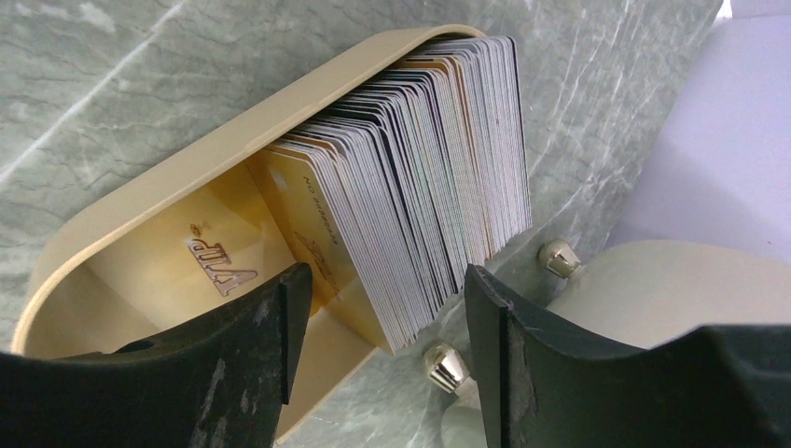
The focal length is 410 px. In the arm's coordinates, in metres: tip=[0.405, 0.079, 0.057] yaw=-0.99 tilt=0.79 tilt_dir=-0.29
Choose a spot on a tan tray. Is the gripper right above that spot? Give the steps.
Tan tray: at (105, 273)
Spot straight below the gripper: (387, 272)
Error right in the picture ≈ -0.083 m
Error up in the picture ≈ 0.007 m
Picture right, in the arm's axes = (cos(yaw), sin(yaw)) = (cos(-0.99), sin(-0.99)) = (0.549, -0.836)
Picture up, in the arm's axes = (-sin(yaw), cos(yaw)) = (0.836, 0.549)
Move = error right × picture right + error up × picture up = -0.083 × (0.549, -0.836) + 0.007 × (0.836, 0.549) = (-0.040, 0.073) m
Goal = tip + move = (0.405, 0.079) + (-0.040, 0.073) = (0.365, 0.152) m
Length of the move = √((-0.040)² + 0.073²) = 0.083 m
Lined up (within 0.02 m)? 0.083 ≥ 0.02, so no
